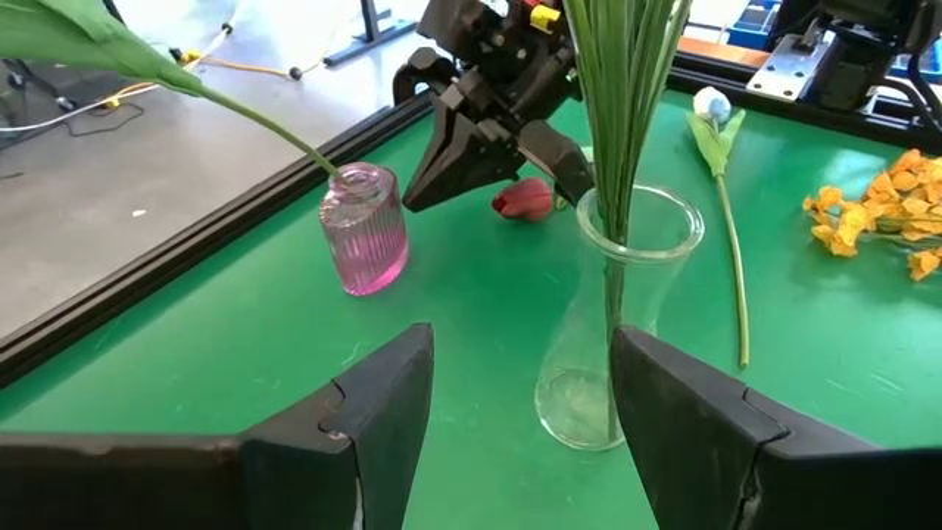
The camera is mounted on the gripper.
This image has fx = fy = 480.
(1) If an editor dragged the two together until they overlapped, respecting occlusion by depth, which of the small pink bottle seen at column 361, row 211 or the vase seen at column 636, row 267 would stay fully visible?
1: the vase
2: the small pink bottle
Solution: 1
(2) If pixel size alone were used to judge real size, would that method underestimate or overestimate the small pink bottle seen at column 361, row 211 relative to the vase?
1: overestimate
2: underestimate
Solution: 2
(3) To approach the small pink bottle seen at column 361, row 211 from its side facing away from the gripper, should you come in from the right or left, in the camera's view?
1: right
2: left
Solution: 2
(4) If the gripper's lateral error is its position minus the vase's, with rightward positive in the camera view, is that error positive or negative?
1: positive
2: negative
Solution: 2
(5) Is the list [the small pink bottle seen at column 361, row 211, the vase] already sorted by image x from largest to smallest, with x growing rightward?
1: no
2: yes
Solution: 1
